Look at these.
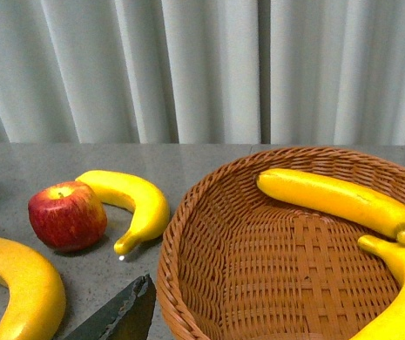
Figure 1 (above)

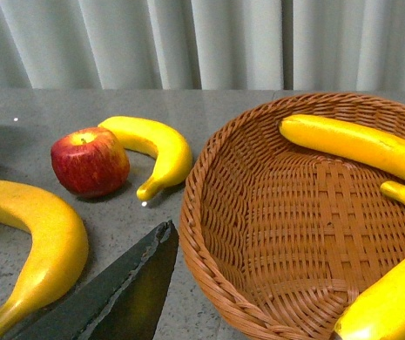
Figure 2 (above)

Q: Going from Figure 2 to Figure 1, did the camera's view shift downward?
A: No.
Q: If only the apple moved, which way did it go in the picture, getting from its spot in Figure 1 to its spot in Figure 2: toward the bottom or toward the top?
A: Toward the top.
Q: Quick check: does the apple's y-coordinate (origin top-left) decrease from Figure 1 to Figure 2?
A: Yes.
